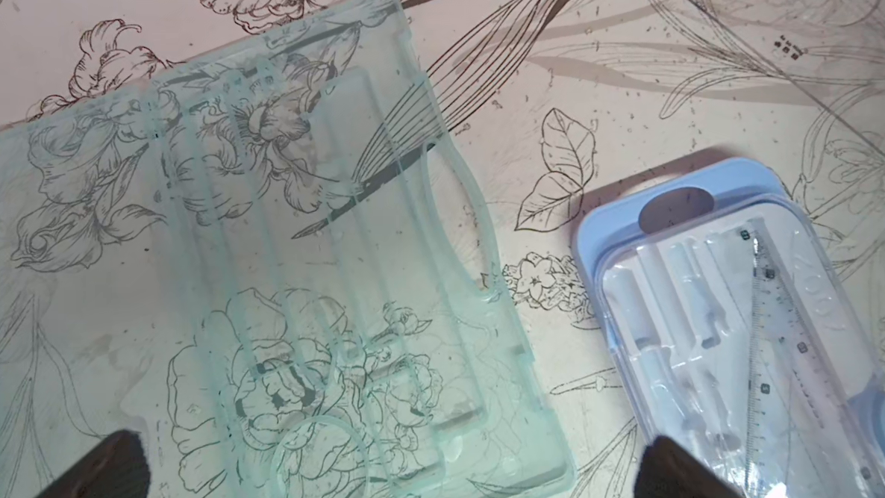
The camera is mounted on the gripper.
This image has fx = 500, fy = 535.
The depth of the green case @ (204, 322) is 267 millimeters.
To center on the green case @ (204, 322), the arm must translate left.
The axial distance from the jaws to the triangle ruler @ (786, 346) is 111 millimeters.
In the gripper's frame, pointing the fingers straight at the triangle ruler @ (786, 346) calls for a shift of 180 millimeters right and 80 millimeters down.
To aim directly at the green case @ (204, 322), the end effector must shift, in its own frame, down.
